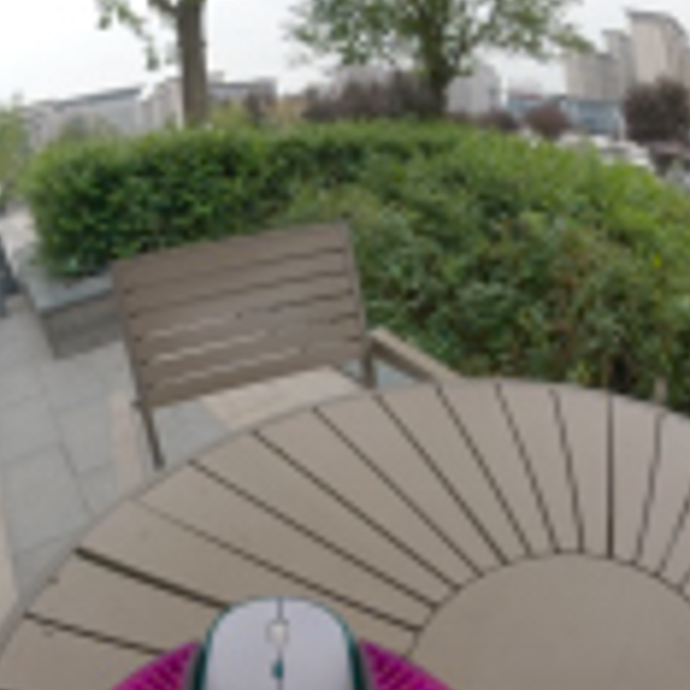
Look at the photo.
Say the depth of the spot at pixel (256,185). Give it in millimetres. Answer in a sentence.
From the viewpoint of this photo, the spot at pixel (256,185) is 3346 mm away.

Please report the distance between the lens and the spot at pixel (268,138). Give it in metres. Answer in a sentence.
From where the picture was taken, the spot at pixel (268,138) is about 3.328 m away.

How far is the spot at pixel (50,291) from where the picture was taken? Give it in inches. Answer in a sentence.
The spot at pixel (50,291) lies at roughly 111.4 in from the camera.

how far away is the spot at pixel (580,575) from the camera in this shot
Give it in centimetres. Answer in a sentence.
From where the picture was taken, the spot at pixel (580,575) is about 31.8 cm away.

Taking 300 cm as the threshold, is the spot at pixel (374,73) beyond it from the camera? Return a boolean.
true

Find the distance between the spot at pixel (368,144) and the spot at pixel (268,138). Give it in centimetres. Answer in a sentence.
The spot at pixel (268,138) lies at a distance from the spot at pixel (368,144) of about 71.0 cm.

